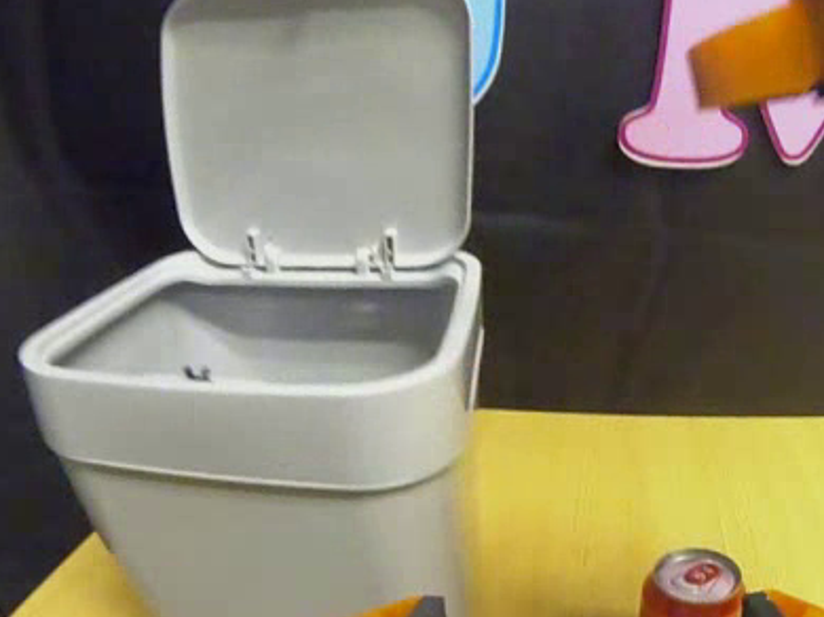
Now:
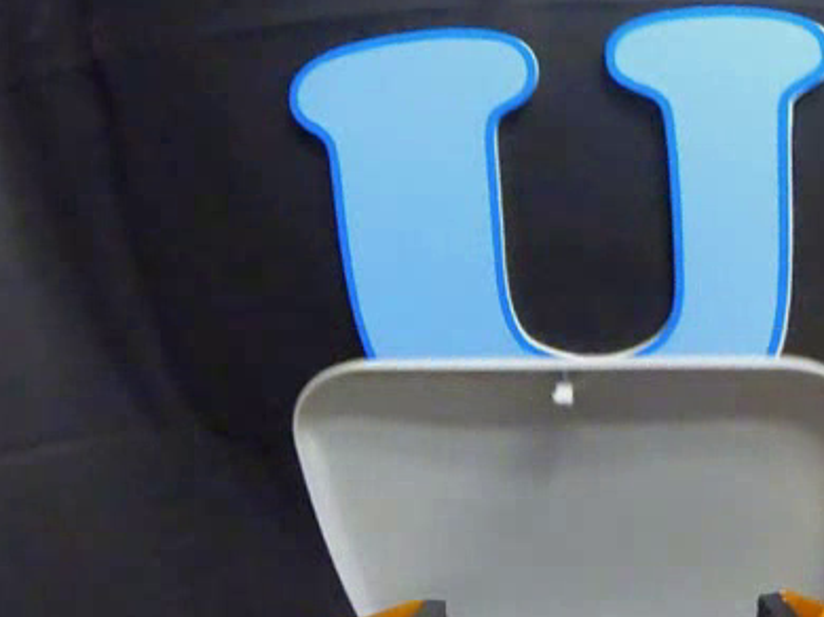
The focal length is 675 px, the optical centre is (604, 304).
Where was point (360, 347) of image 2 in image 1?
hidden
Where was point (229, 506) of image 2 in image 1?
[88, 249]
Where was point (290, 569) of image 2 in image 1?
hidden
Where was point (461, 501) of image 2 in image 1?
[247, 71]
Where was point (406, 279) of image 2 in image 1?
hidden
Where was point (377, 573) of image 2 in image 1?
[192, 137]
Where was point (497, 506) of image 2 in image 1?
[266, 72]
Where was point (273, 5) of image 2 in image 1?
out of view
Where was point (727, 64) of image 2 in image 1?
out of view
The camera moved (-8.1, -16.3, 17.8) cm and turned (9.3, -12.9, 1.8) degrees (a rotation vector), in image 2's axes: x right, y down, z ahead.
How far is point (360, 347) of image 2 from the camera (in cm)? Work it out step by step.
In image 1: hidden, so can't triangulate
Depth by eye: about 45.2 cm
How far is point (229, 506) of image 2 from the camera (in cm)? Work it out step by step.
In image 1: (88, 249)
Lens distortion: too large to triangulate
Depth by eye: about 54.2 cm
